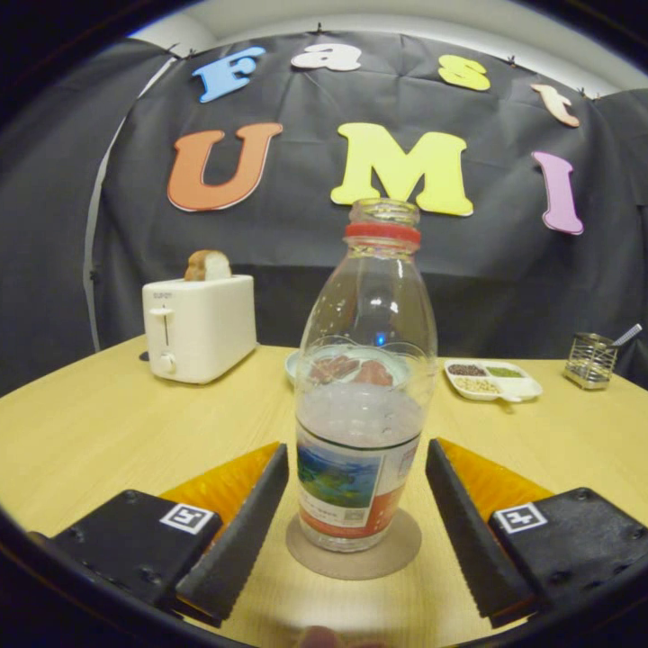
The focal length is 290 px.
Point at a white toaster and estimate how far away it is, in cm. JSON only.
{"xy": [198, 311], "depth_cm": 36.1}
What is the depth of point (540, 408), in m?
0.36
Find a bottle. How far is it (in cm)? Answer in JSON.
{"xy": [366, 365], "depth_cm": 10.8}
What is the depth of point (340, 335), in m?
0.11
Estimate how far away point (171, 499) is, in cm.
7.8
